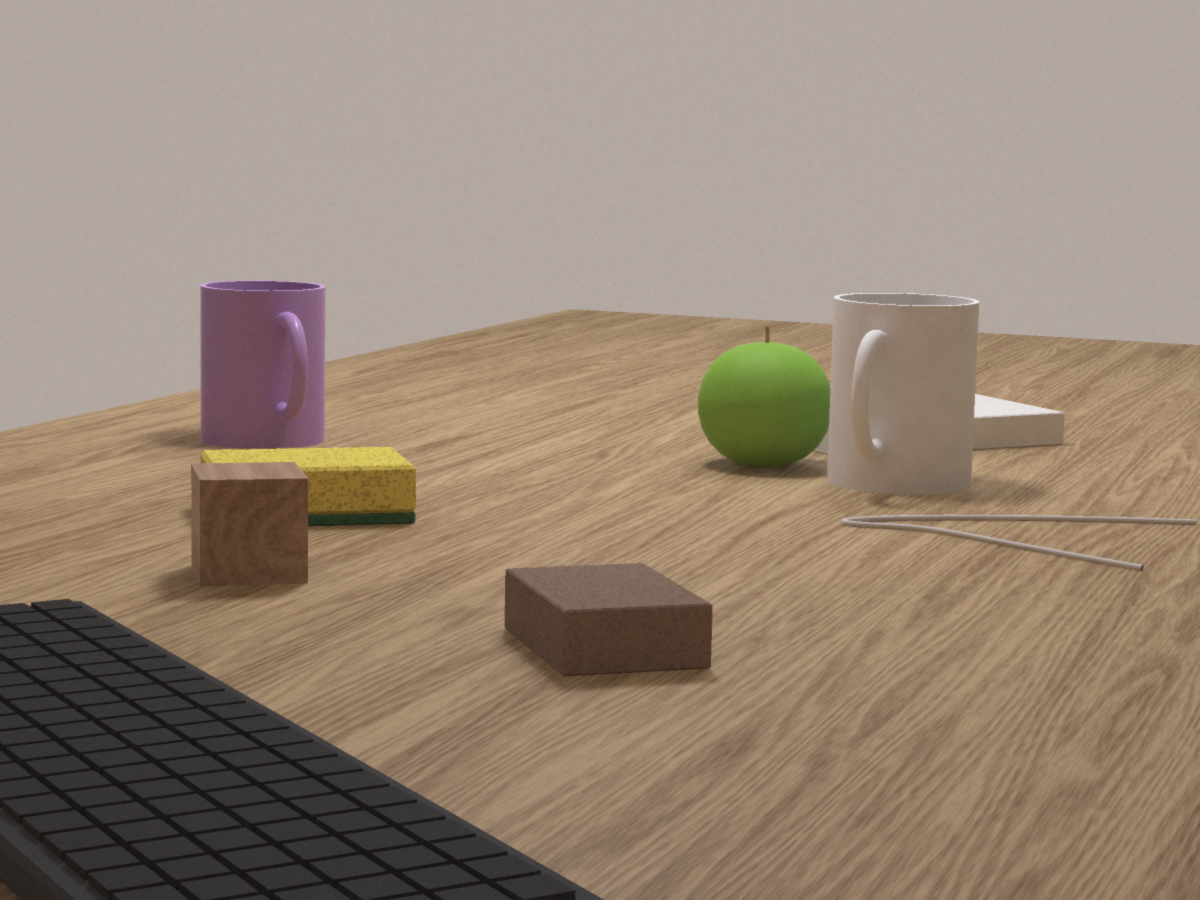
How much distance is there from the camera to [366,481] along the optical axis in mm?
1289

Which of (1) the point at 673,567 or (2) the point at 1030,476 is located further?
(2) the point at 1030,476

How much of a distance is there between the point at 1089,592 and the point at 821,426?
1.173 feet

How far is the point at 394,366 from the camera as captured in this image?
6.556 feet

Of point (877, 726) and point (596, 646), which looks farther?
point (596, 646)

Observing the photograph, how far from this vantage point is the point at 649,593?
1.006m

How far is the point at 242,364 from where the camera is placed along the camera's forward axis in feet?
5.046

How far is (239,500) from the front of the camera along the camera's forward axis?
1128 mm

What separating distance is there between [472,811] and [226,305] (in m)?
0.795

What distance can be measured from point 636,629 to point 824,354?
1201 millimetres

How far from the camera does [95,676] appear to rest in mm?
890

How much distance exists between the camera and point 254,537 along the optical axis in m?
1.132

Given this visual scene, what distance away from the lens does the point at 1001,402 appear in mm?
1680

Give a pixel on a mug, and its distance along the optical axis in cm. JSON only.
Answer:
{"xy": [902, 393], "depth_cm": 141.9}

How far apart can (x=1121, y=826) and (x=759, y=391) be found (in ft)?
2.312

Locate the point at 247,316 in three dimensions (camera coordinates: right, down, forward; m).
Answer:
(-0.219, -0.083, 1.533)

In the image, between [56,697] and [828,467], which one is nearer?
[56,697]

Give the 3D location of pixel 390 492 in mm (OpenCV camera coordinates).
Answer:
(-110, 22, 1293)
